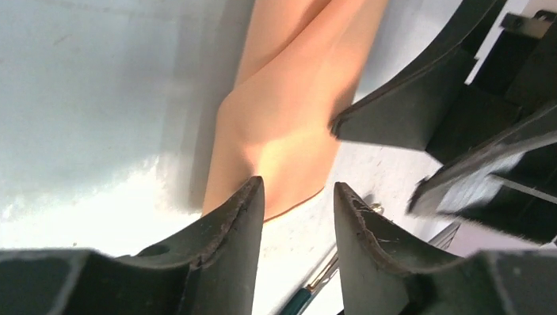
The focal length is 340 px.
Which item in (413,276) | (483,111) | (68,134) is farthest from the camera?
(483,111)

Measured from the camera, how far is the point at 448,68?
18.3 centimetres

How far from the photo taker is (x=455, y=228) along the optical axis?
2.706ft

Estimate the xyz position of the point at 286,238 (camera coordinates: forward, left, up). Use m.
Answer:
(0.245, -0.006, -0.058)

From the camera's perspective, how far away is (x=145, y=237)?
0.155 m

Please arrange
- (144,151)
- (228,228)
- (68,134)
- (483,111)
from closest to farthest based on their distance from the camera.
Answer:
(228,228), (68,134), (144,151), (483,111)

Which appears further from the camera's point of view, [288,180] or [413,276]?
[288,180]

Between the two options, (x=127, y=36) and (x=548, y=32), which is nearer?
(x=127, y=36)

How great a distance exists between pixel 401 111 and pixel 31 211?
0.171 meters

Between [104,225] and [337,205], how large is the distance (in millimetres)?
91

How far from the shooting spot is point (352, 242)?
0.298ft

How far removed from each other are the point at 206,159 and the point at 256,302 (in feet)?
0.483

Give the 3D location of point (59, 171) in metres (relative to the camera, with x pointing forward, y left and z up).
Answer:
(0.116, 0.072, -0.004)

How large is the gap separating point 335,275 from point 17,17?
0.333 metres

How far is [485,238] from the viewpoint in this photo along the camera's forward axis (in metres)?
0.810

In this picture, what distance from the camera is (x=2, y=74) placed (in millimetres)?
95

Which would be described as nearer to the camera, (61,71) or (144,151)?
(61,71)

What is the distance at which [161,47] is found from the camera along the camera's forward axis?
0.394ft

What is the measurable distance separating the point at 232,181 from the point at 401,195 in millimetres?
299

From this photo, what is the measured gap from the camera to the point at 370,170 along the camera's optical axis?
11.67 inches

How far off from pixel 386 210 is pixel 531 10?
245 millimetres

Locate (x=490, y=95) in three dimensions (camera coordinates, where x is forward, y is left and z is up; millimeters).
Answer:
(182, -120, 35)

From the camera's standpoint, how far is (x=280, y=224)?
230 millimetres
